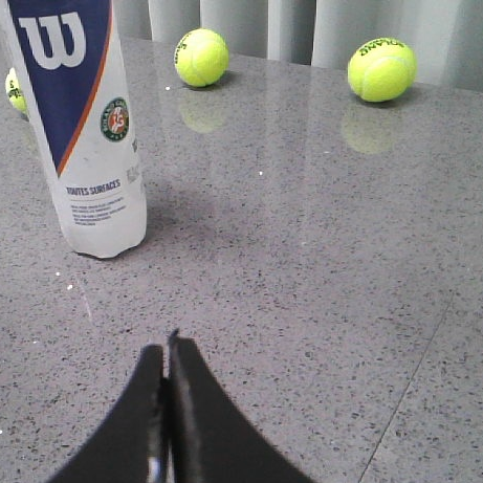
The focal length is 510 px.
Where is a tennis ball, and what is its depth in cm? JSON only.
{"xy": [383, 65], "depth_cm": 49.6}
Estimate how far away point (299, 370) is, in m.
0.296
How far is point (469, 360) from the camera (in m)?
0.287
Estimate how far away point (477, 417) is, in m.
0.261
